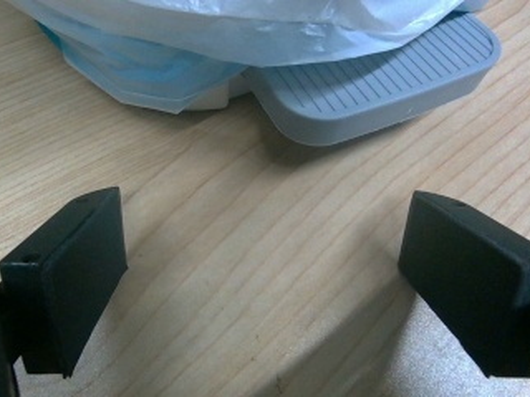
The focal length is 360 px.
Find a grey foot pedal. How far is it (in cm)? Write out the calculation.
Position in the image: (332, 101)
Opposite edges: (269, 112), (499, 49)
Span in pixels = √((499 - 269)² + (112 - 49)²) = 238 px
Physical span ≈ 6.5 cm
Depth = focal length × physical span / span in pixels = 360 × 6.5 / 238 = 9.8 cm
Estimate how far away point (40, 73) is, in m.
0.137
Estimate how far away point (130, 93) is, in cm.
10.3
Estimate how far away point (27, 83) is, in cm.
13.5
